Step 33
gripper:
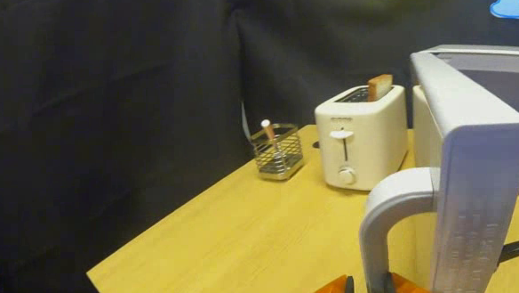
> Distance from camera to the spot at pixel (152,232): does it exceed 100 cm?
no
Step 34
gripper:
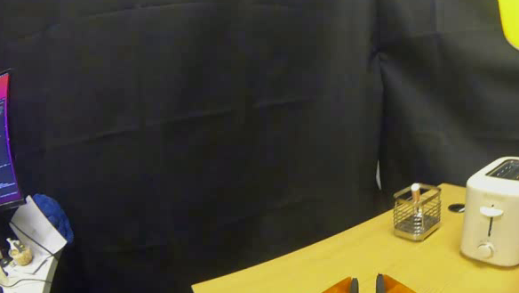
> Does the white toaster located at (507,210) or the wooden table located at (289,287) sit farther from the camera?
That's the wooden table.
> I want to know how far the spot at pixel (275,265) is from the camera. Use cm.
It's 53.4 cm away.
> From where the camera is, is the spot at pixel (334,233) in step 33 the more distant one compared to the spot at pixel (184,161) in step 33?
no
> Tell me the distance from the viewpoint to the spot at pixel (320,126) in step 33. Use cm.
The depth is 48.6 cm.
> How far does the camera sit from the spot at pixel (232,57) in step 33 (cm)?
Depth: 102.6 cm.
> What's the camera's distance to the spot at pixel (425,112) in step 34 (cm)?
Roughly 84.1 cm from the viewpoint.
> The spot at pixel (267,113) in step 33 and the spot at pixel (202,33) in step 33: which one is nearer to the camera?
Closer: the spot at pixel (202,33) in step 33
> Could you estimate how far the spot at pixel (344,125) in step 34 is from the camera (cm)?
It's about 92.7 cm away.
